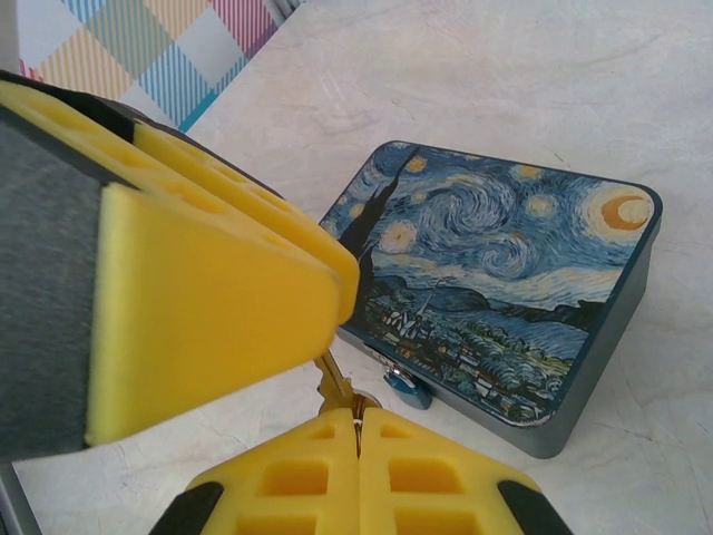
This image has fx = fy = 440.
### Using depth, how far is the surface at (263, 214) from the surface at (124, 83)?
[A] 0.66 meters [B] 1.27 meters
A

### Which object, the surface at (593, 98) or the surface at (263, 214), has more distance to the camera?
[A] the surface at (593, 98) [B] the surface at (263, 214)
A

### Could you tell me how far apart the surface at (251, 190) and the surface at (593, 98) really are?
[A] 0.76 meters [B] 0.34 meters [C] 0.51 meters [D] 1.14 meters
B

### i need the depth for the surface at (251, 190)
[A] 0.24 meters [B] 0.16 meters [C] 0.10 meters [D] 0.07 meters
C

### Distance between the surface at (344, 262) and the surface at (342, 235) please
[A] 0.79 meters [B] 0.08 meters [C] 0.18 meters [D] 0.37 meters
C

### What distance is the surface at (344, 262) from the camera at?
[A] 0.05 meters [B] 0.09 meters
B

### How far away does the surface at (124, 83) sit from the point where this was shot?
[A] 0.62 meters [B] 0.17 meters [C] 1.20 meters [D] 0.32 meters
A

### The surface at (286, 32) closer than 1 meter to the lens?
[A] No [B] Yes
B

